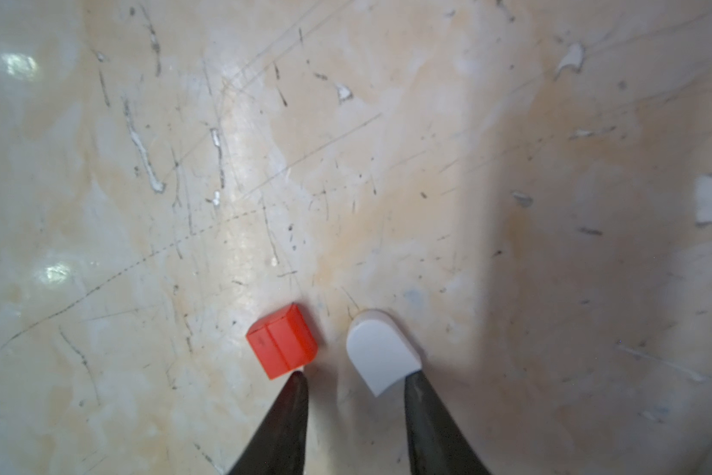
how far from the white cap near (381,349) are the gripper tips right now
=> 0.6 inches
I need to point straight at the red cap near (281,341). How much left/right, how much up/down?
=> 0.9 inches left, 0.7 inches up
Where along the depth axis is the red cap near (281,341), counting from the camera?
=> 3.5 inches
